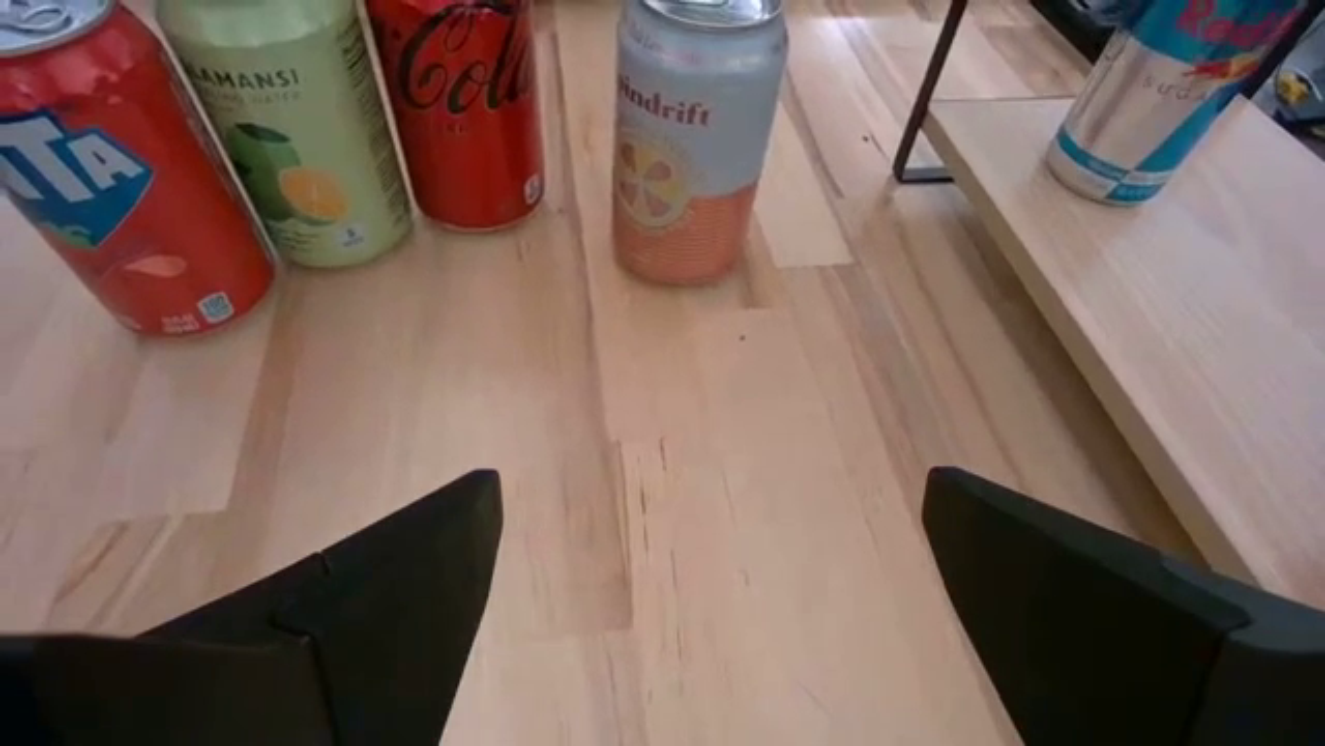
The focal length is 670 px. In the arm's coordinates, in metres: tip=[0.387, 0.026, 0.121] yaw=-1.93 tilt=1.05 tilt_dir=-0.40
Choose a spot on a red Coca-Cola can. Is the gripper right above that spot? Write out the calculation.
Red Coca-Cola can: pixel (460, 108)
Going straight down, the gripper lands at: (663, 702)
Offset right in the picture: about -0.087 m
Offset up in the picture: about 0.204 m
Picture right, in the arm's axes = (cos(yaw), sin(yaw)) = (cos(-1.93), sin(-1.93)) = (-0.352, -0.936)
Picture up, in the arm's axes = (-sin(yaw), cos(yaw)) = (0.936, -0.352)
Move = offset right * picture right + offset up * picture up = -0.087 * (-0.352, -0.936) + 0.204 * (0.936, -0.352) = (0.222, 0.010) m
New position = tip + move = (0.387, 0.026) + (0.222, 0.010) = (0.609, 0.036) m
Length of the move = sqrt(0.222^2 + 0.010^2) = 0.222 m
Lined up (within 0.02 m)? 0.222 >= 0.02, so no
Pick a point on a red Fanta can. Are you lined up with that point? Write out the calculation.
Red Fanta can: pixel (125, 177)
Going straight down, the gripper lands at: (663, 702)
Offset right in the picture: about -0.185 m
Offset up in the picture: about 0.136 m
Picture right, in the arm's axes = (cos(yaw), sin(yaw)) = (cos(-1.93), sin(-1.93)) = (-0.352, -0.936)
Picture up, in the arm's axes = (-sin(yaw), cos(yaw)) = (0.936, -0.352)
Move = offset right * picture right + offset up * picture up = -0.185 * (-0.352, -0.936) + 0.136 * (0.936, -0.352) = (0.192, 0.125) m
New position = tip + move = (0.387, 0.026) + (0.192, 0.125) = (0.579, 0.151) m
Length of the move = sqrt(0.192^2 + 0.125^2) = 0.229 m
Lined up (within 0.02 m)? 0.229 >= 0.02, so no
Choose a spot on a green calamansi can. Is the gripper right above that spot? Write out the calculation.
Green calamansi can: pixel (311, 125)
Going straight down, the gripper lands at: (663, 702)
Offset right in the picture: about -0.139 m
Offset up in the picture: about 0.179 m
Picture right, in the arm's axes = (cos(yaw), sin(yaw)) = (cos(-1.93), sin(-1.93)) = (-0.352, -0.936)
Picture up, in the arm's axes = (-sin(yaw), cos(yaw)) = (0.936, -0.352)
Move = offset right * picture right + offset up * picture up = -0.139 * (-0.352, -0.936) + 0.179 * (0.936, -0.352) = (0.216, 0.067) m
New position = tip + move = (0.387, 0.026) + (0.216, 0.067) = (0.603, 0.093) m
Length of the move = sqrt(0.216^2 + 0.067^2) = 0.226 m
Lined up (within 0.02 m)? 0.226 >= 0.02, so no
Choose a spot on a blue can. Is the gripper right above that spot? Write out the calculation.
Blue can: pixel (1150, 94)
Going straight down, the gripper lands at: (663, 702)
Offset right in the picture: about 0.198 m
Offset up in the picture: about 0.212 m
Picture right, in the arm's axes = (cos(yaw), sin(yaw)) = (cos(-1.93), sin(-1.93)) = (-0.352, -0.936)
Picture up, in the arm's axes = (-sin(yaw), cos(yaw)) = (0.936, -0.352)
Move = offset right * picture right + offset up * picture up = 0.198 * (-0.352, -0.936) + 0.212 * (0.936, -0.352) = (0.129, -0.260) m
New position = tip + move = (0.387, 0.026) + (0.129, -0.260) = (0.516, -0.234) m
Length of the move = sqrt(0.129^2 + (-0.260)^2) = 0.290 m
Lined up (within 0.02 m)? 0.290 >= 0.02, so no
